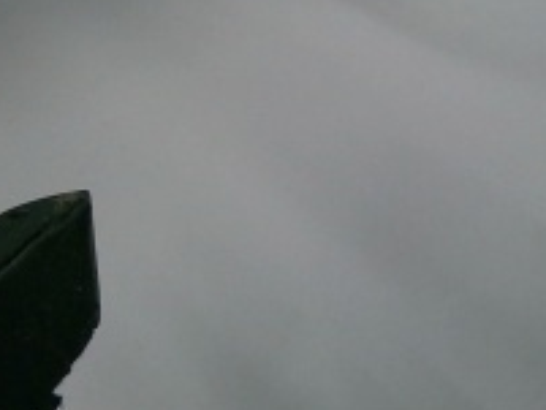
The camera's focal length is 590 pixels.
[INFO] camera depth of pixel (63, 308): 8.5 centimetres
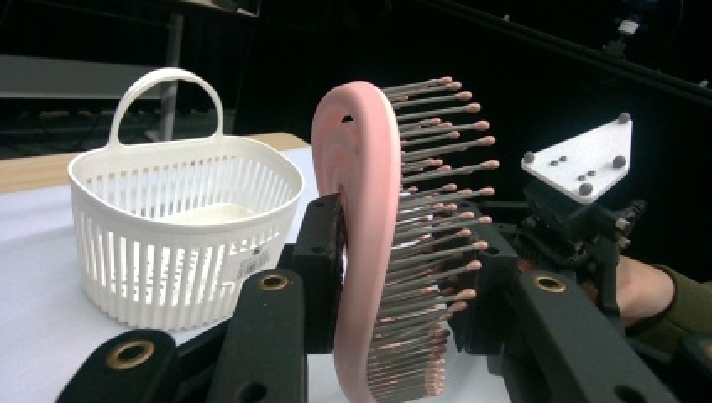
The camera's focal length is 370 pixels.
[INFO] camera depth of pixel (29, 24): 133.8 centimetres
